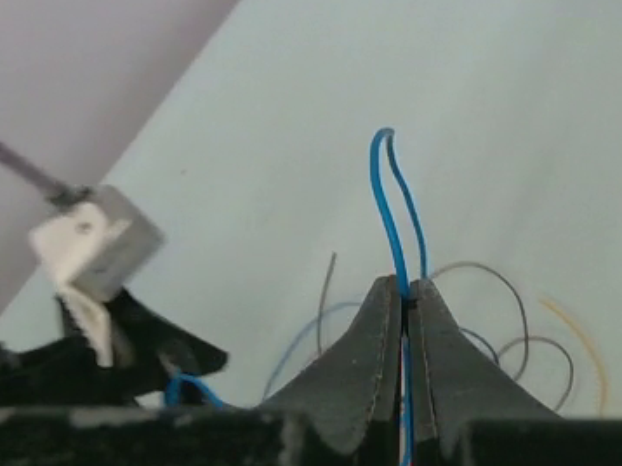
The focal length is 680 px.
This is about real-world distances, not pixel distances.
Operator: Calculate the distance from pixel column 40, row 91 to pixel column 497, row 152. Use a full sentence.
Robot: Measured in 3D, the distance from pixel column 40, row 91 to pixel column 497, row 152 is 51.9 cm.
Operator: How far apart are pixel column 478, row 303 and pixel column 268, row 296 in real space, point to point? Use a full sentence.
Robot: Between pixel column 478, row 303 and pixel column 268, row 296, the distance is 20.4 cm.
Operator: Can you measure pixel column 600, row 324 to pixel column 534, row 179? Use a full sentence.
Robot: The distance separating pixel column 600, row 324 and pixel column 534, row 179 is roughly 14.9 cm.
